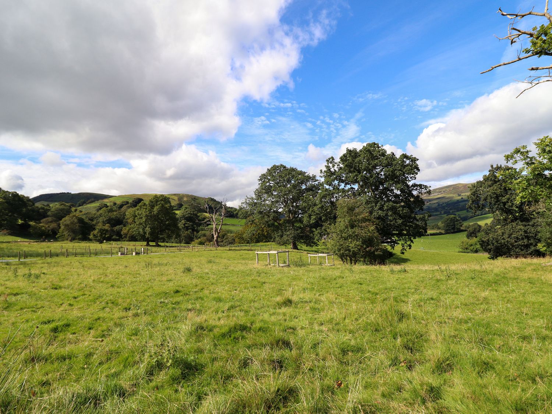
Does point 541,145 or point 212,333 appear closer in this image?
point 212,333

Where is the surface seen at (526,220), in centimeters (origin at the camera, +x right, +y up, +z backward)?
(4196, -228, -3944)

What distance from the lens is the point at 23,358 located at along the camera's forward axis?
5.00 metres

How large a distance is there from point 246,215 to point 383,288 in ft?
130

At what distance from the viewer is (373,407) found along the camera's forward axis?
3205 mm

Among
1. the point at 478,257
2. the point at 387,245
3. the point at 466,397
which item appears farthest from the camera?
the point at 478,257

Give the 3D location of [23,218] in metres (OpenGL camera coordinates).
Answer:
(-82.00, -3.70, -76.50)

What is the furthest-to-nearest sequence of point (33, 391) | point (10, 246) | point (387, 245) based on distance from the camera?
point (10, 246), point (387, 245), point (33, 391)

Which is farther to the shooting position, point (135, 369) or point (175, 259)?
point (175, 259)

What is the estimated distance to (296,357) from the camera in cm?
465

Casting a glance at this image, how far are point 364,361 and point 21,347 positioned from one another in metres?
7.96

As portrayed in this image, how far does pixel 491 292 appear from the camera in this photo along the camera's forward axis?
9.50 metres

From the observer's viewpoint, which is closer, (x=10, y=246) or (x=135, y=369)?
(x=135, y=369)

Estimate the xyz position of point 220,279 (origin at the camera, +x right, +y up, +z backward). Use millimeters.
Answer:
(-3418, -4497, -14547)

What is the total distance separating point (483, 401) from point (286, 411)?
8.24 feet

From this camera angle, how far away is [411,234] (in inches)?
1234

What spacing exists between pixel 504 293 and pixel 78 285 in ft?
67.0

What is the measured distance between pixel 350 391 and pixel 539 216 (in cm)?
5185

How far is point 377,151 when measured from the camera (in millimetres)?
32469

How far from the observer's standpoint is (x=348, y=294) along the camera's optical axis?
1009 centimetres

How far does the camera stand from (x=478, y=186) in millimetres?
39969

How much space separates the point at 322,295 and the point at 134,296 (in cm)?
843

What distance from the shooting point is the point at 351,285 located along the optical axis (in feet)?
39.0
